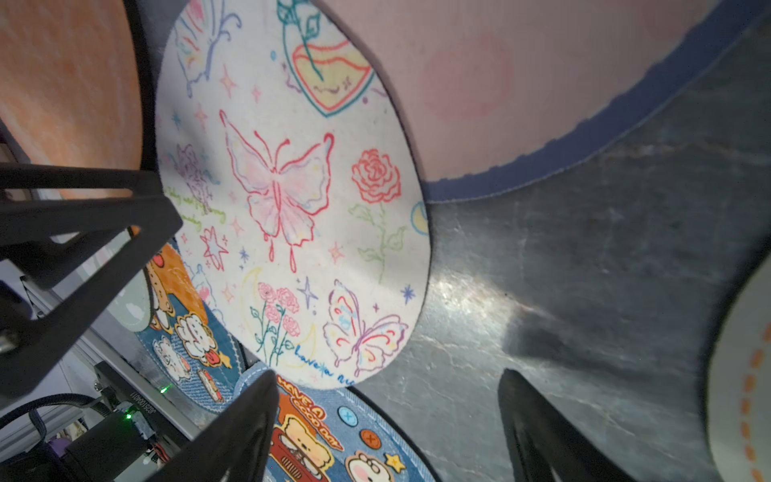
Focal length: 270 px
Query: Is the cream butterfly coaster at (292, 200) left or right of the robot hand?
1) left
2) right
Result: 1
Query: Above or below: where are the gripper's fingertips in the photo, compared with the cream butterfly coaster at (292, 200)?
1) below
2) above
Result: 1
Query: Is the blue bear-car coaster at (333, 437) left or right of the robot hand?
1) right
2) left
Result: 2
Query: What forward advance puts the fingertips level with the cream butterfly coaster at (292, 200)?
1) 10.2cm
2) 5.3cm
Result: 2
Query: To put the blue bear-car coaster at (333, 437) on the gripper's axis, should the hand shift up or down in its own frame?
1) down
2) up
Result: 1
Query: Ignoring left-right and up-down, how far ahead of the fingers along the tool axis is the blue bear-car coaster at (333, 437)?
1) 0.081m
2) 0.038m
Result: 2
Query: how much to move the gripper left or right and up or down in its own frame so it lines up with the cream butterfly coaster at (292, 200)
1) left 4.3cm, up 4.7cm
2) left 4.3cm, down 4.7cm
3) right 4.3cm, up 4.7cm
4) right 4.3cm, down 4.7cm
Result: 1
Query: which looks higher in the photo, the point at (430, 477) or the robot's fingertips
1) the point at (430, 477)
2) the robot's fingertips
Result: 2
